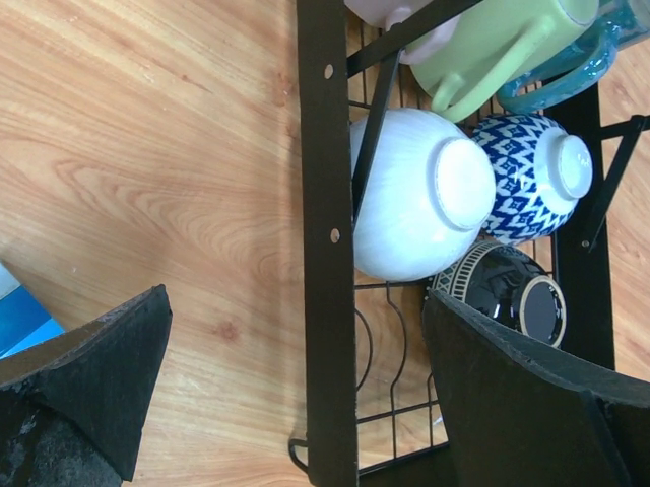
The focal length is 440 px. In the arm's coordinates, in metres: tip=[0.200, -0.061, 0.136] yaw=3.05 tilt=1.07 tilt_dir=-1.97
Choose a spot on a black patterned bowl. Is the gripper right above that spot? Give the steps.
Black patterned bowl: at (494, 279)
Spot straight below the gripper: (188, 294)
Offset right in the picture ≈ 0.188 m
Offset up in the picture ≈ 0.012 m
Picture right, in the arm's axes = (cos(yaw), sin(yaw)) = (cos(3.05), sin(3.05)) = (-0.996, 0.091)
Picture up, in the arm's axes = (-sin(yaw), cos(yaw)) = (-0.091, -0.996)
Move = offset right * picture right + offset up * picture up = 0.188 * (-0.996, 0.091) + 0.012 * (-0.091, -0.996) = (-0.188, 0.005) m
Target = tip + move = (0.200, -0.061) + (-0.188, 0.005) = (0.012, -0.056) m
Distance to move = sqrt((-0.188)^2 + 0.005^2) = 0.188 m
Lined up (within 0.02 m)? 0.188 >= 0.02, so no
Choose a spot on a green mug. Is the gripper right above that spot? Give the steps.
Green mug: at (512, 35)
Spot straight below the gripper: (188, 294)
Offset right in the picture ≈ 0.161 m
Offset up in the picture ≈ 0.159 m
Picture right, in the arm's axes = (cos(yaw), sin(yaw)) = (cos(3.05), sin(3.05)) = (-0.996, 0.091)
Picture up, in the arm's axes = (-sin(yaw), cos(yaw)) = (-0.091, -0.996)
Move = offset right * picture right + offset up * picture up = 0.161 * (-0.996, 0.091) + 0.159 * (-0.091, -0.996) = (-0.175, -0.144) m
Target = tip + move = (0.200, -0.061) + (-0.175, -0.144) = (0.025, -0.205) m
Distance to move = sqrt((-0.175)^2 + (-0.144)^2) = 0.227 m
Lined up (within 0.02 m)? 0.227 >= 0.02, so no
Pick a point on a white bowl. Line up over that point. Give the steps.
White bowl: at (431, 183)
Spot straight below the gripper: (188, 294)
Offset right in the picture ≈ 0.108 m
Offset up in the picture ≈ 0.063 m
Picture right, in the arm's axes = (cos(yaw), sin(yaw)) = (cos(3.05), sin(3.05)) = (-0.996, 0.091)
Picture up, in the arm's axes = (-sin(yaw), cos(yaw)) = (-0.091, -0.996)
Move = offset right * picture right + offset up * picture up = 0.108 * (-0.996, 0.091) + 0.063 * (-0.091, -0.996) = (-0.113, -0.053) m
Target = tip + move = (0.200, -0.061) + (-0.113, -0.053) = (0.087, -0.114) m
Distance to move = sqrt((-0.113)^2 + (-0.053)^2) = 0.125 m
Already lined up (within 0.02 m)? 0.125 >= 0.02, so no
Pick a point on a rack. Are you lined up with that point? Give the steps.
Rack: at (374, 441)
Spot straight below the gripper: (188, 294)
Offset right in the picture ≈ 0.144 m
Offset up in the picture ≈ -0.108 m
Picture right, in the arm's axes = (cos(yaw), sin(yaw)) = (cos(3.05), sin(3.05)) = (-0.996, 0.091)
Picture up, in the arm's axes = (-sin(yaw), cos(yaw)) = (-0.091, -0.996)
Move = offset right * picture right + offset up * picture up = 0.144 * (-0.996, 0.091) + (-0.108) * (-0.091, -0.996) = (-0.134, 0.121) m
Target = tip + move = (0.200, -0.061) + (-0.134, 0.121) = (0.066, 0.060) m
Distance to move = sqrt((-0.134)^2 + 0.121^2) = 0.181 m
Lined up (within 0.02 m)? 0.181 >= 0.02, so no
